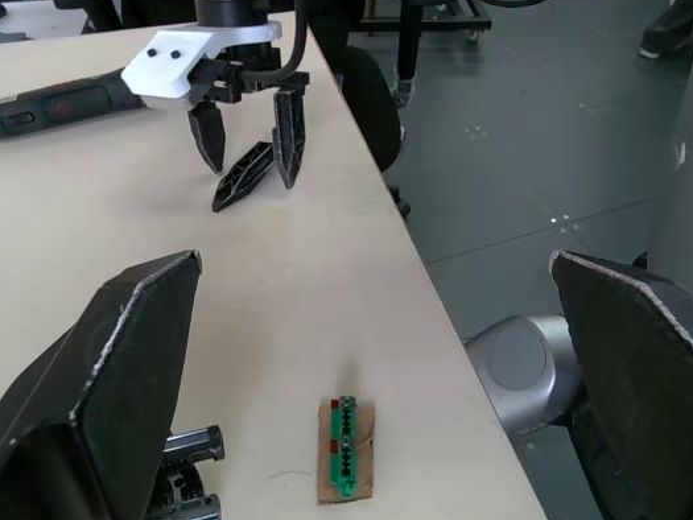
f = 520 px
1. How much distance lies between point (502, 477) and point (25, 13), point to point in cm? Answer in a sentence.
They're about 115.5 centimeters apart.
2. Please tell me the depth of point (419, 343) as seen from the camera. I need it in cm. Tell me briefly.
Somewhere near 31.7 centimeters.
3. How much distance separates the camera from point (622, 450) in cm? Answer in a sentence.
It's 8.1 centimeters away.
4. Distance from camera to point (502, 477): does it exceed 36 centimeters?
No
